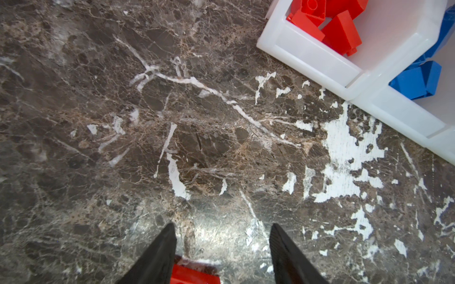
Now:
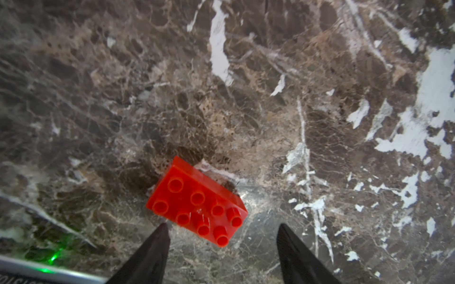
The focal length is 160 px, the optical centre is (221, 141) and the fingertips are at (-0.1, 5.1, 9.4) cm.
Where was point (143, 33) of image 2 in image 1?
[127, 189]
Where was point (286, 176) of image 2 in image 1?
[250, 247]
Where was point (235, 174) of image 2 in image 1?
[209, 259]
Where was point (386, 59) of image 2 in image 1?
[294, 142]
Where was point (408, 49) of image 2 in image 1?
[307, 130]
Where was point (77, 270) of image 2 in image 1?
out of view
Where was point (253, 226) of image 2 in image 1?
out of view
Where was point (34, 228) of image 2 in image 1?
out of view
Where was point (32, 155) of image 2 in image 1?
out of view
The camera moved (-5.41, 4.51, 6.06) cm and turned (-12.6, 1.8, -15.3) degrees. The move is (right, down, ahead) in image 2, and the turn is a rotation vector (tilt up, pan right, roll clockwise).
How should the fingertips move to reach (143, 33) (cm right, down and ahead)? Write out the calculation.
Same point in image 1: (127, 189)
Lens distortion: small, but non-square pixels can throw off triangulation
Depth ≈ 9.8 cm
Right of the camera ≈ -4.8 cm
Down from the camera ≈ -6.2 cm
Offset = (right, down, depth) - fingertips = (-4.8, -6.2, 9.8) - (-0.1, 5.1, 9.4) = (-4.7, -11.3, 0.4) cm
Between the fingers? no
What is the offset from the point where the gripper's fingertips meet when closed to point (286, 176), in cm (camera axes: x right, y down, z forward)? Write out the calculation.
Same point in image 1: (250, 247)
Lens distortion: small
Without the rotation = (250, 247) rotated by (12.6, -1.8, 15.3) degrees = (221, 205)
Shift in x = 221 - 286 = -65 px
Pixels from centre = 221 - 221 = 0 px
Depth = (focal length × move right - pixels from centre × move ahead) / shift = (160 × (-5.41) - 0 × 6.06) / (-65) = (-865.6 - 0) / (-65) = -865.6 / (-65) = 13.3 cm
Right of the camera ≈ 5.4 cm
Down from the camera ≈ 2.7 cm
Offset = (right, down, depth) - fingertips = (5.4, 2.7, 13.3) - (-0.1, 5.1, 9.4) = (5.5, -2.4, 3.9) cm
Between the fingers? no
